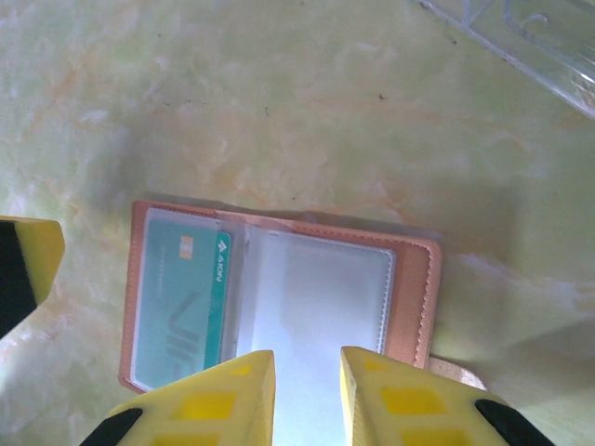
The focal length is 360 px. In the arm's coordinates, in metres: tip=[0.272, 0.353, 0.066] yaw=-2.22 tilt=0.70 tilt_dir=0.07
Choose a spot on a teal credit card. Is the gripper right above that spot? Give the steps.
Teal credit card: pixel (180, 313)
Going straight down, the gripper lands at: (370, 328)
Gap right in the picture ≈ -0.096 m
Gap up in the picture ≈ 0.000 m
Picture right, in the arm's axes = (cos(yaw), sin(yaw)) = (cos(-2.22), sin(-2.22)) = (-0.605, -0.797)
Picture up, in the arm's axes = (-sin(yaw), cos(yaw)) = (0.797, -0.605)
Move = gap right * picture right + gap up * picture up = -0.096 * (-0.605, -0.797) + 0.000 * (0.797, -0.605) = (0.058, 0.077) m
Target = tip + move = (0.272, 0.353) + (0.058, 0.077) = (0.330, 0.430) m
Length of the move = sqrt(0.058^2 + 0.077^2) = 0.096 m
Lined up (within 0.02 m)? 0.096 >= 0.02, so no
